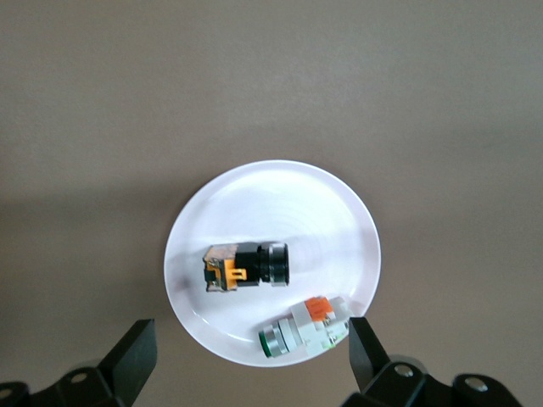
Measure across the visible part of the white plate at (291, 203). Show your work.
Real span ~ 18.3 cm
Edge pixels: (186, 330), (353, 192)
Apparent span = sqrt((353 - 186)**2 + (330 - 192)**2) = 217 px
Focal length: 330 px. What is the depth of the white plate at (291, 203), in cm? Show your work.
Depth = focal length * real span / apparent span = 330 * 18.3 / 217 = 27.8 cm
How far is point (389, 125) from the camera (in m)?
0.284
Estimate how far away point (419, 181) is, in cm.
29.6
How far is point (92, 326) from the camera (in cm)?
28.5
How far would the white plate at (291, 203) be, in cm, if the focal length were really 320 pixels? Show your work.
Depth = focal length * real span / apparent span = 320 * 18.3 / 217 = 27.0 cm
